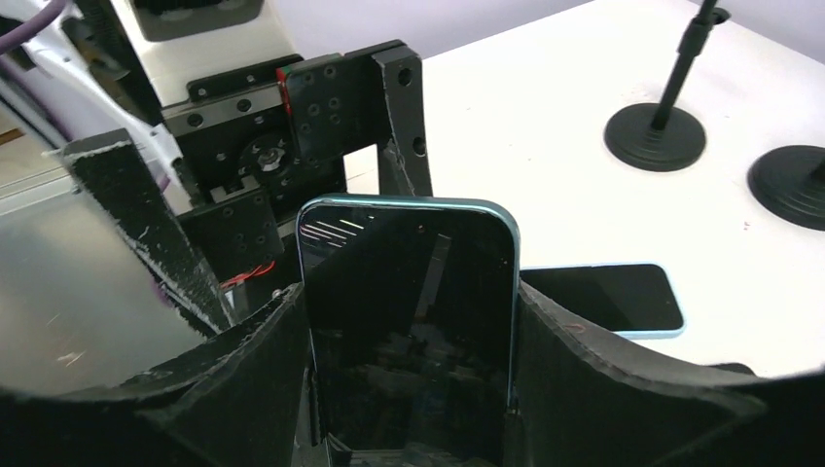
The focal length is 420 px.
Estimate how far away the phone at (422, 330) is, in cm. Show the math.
Real size ≈ 6.3 cm
Edges: (312, 330), (515, 331)
Size in pixels = √((515 − 312)² + (331 − 330)²) = 203 px
Distance from the camera = focal length × real size ÷ size in pixels = 420 × 6.3 ÷ 203 = 13.0 cm
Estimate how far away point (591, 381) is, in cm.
8.0
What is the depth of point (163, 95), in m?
0.162
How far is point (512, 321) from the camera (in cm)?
12.4
